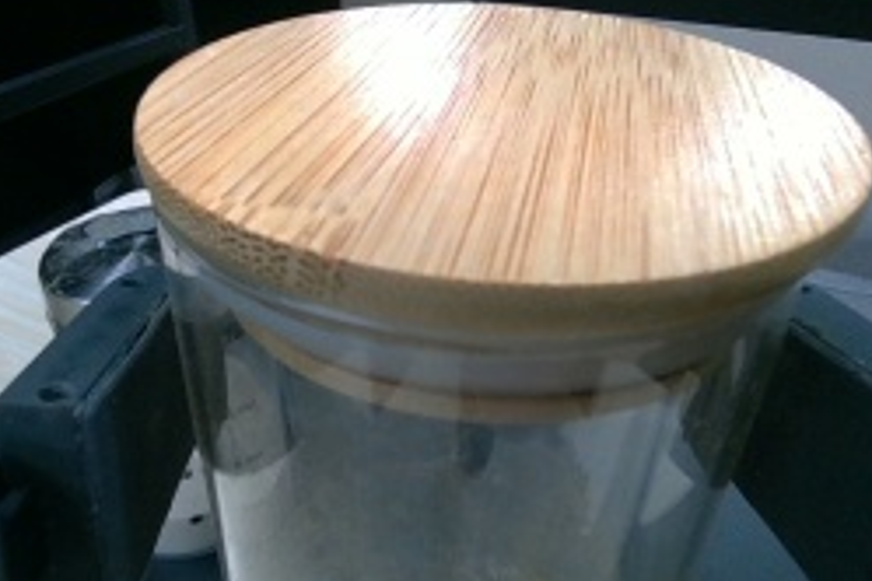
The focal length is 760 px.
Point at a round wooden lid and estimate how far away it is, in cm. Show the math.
Location: (467, 169)
Endpoints: (139, 145), (865, 197)
Apparent size = √((865 - 139)² + (197 - 145)²) = 728 px
Physical size ≈ 6.0 cm
Distance = focal length × physical size / apparent size = 760 × 6.0 / 728 = 6.3 cm
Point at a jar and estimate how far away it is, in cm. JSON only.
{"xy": [502, 204], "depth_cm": 5.8}
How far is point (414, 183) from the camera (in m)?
0.060
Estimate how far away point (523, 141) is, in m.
0.067
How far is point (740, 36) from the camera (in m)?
1.321
